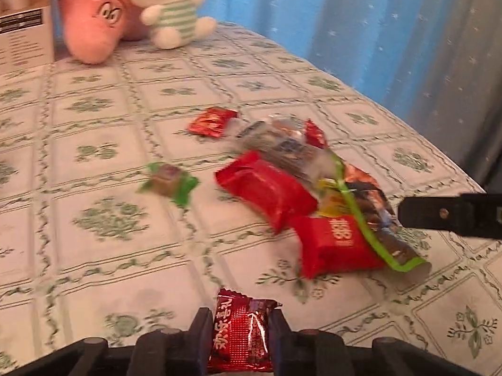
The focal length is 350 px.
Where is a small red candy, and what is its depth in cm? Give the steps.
Position in the image: (268, 188)
Edge pixels: (251, 207), (282, 171)
Size in the image = √((282 - 251)² + (207 - 171)²) = 48 px
Real size ≈ 3.3 cm
Distance from the camera = focal length × real size / size in the image = 350 × 3.3 / 48 = 24.1 cm
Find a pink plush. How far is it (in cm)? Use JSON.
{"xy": [97, 10], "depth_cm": 40.9}
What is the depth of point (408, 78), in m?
0.918
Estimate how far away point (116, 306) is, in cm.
18.6
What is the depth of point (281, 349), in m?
0.099
